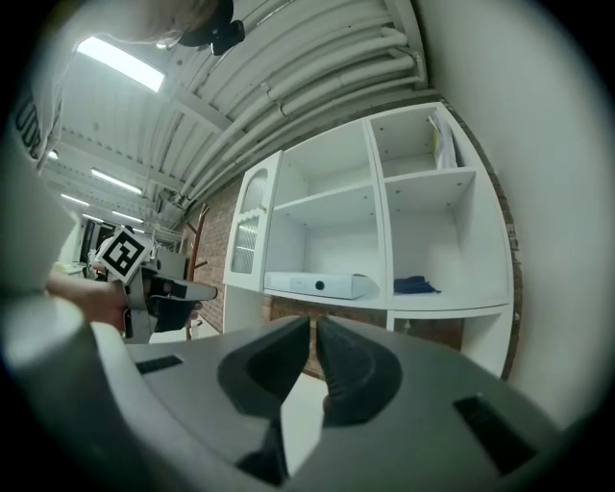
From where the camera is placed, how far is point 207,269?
149.9 centimetres

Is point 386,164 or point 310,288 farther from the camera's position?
point 386,164

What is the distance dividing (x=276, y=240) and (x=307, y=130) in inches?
44.76

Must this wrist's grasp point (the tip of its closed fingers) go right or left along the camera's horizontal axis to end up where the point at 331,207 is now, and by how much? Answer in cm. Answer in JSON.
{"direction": "right", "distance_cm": 7.5}

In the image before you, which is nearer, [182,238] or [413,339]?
[413,339]

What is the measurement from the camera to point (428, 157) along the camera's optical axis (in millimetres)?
478

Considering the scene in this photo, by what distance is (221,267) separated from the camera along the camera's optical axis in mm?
1303

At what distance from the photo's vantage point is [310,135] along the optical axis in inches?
41.01

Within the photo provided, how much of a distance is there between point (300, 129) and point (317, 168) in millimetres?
729

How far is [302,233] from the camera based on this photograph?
722 millimetres

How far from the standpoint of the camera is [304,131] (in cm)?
110.3

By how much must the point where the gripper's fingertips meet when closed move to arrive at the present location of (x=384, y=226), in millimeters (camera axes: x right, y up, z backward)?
(180, 98, -215)

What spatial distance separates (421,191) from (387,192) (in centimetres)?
10.3

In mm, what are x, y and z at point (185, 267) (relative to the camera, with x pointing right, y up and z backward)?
(-2119, -380, -1975)

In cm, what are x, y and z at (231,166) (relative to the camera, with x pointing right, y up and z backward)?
(-96.2, 93.5, -147.4)

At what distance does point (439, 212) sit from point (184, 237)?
11.871ft

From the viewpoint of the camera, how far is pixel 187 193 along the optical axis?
6.666 ft

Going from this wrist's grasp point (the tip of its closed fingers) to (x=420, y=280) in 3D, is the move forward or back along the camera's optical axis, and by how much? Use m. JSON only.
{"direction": "forward", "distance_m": 0.243}

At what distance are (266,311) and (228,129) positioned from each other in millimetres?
1576

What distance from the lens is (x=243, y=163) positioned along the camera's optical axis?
1.50 meters

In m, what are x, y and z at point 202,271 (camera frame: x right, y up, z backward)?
(-1.401, -0.338, -1.582)

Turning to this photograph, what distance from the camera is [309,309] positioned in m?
0.71

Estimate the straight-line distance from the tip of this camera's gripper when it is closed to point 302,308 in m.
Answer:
0.69

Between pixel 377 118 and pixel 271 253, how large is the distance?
25.08 inches

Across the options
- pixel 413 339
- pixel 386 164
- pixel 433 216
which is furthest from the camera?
pixel 386 164

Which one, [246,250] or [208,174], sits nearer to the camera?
[246,250]

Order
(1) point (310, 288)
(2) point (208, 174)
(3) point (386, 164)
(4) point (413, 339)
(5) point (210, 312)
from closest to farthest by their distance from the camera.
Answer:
1. (4) point (413, 339)
2. (1) point (310, 288)
3. (3) point (386, 164)
4. (5) point (210, 312)
5. (2) point (208, 174)
